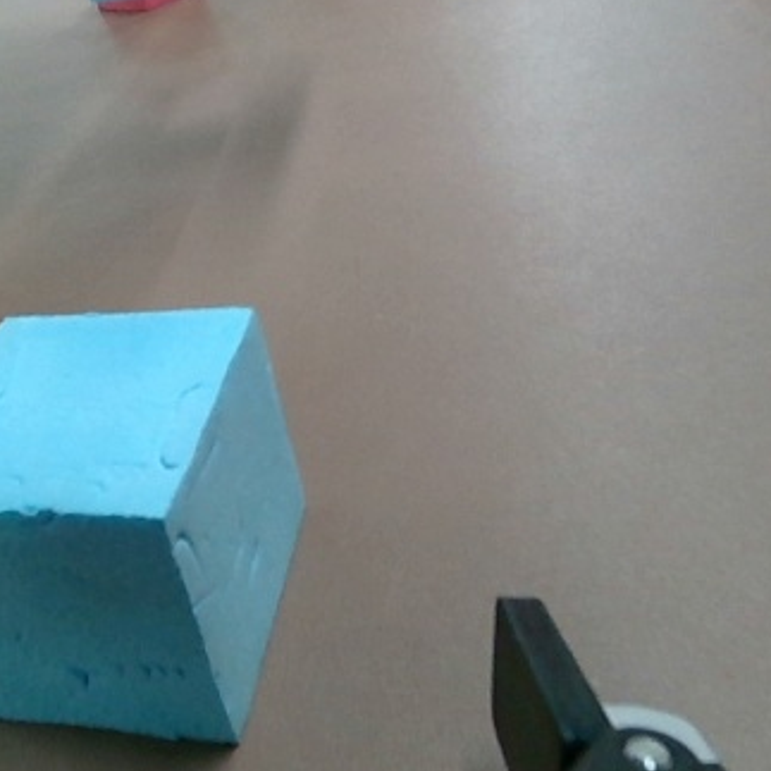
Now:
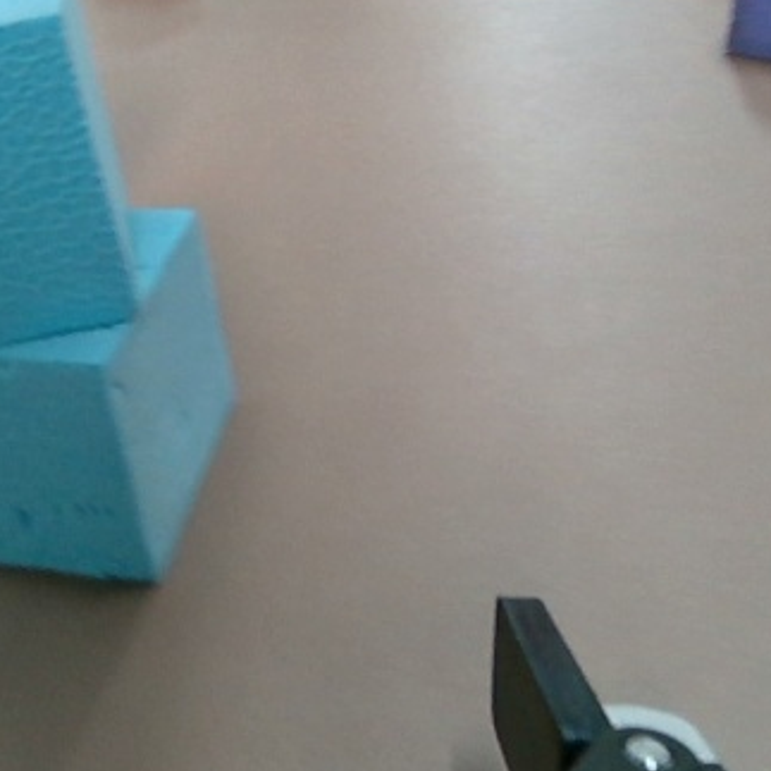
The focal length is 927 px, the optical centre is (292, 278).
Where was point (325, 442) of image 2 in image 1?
[412, 554]
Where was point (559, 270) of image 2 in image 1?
[650, 330]
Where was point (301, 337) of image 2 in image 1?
[372, 425]
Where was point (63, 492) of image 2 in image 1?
[125, 650]
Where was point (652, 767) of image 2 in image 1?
on the gripper
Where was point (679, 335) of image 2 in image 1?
out of view
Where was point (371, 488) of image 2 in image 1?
[470, 610]
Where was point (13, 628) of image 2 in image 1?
out of view
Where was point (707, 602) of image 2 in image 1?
out of view
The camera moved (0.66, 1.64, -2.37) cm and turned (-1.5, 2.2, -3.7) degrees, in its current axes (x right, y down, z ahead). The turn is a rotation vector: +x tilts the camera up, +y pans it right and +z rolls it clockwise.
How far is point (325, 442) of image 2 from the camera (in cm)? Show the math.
Match in image 1: (412, 554)
Lens distortion: small
Without the rotation = (412, 554) rotated by (1.5, -2.2, 3.7) degrees = (358, 533)
Parallax in y = 533 − 442 = 91 px
Pixels from centre = 533 − 278 = 255 px
Depth = (focal length × move down − pixels from centre × move ahead) ÷ parallax = (927 × 1.64 − 255 × (-2.37)) ÷ 91 = (1520.28 − (-604.35)) ÷ 91 = 2124.63 ÷ 91 = 23.3 cm
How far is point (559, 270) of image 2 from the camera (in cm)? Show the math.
Match in image 1: (650, 330)
Lens distortion: small
Without the rotation = (650, 330) rotated by (1.5, -2.2, 3.7) degrees = (606, 327)
Parallax in y = 327 − 270 = 57 px
Pixels from centre = 327 − 278 = 49 px
Depth = (focal length × move down − pixels from centre × move ahead) ÷ parallax = (927 × 1.64 − 49 × (-2.37)) ÷ 57 = (1520.28 − (-116.13)) ÷ 57 = 1636.41 ÷ 57 = 28.7 cm
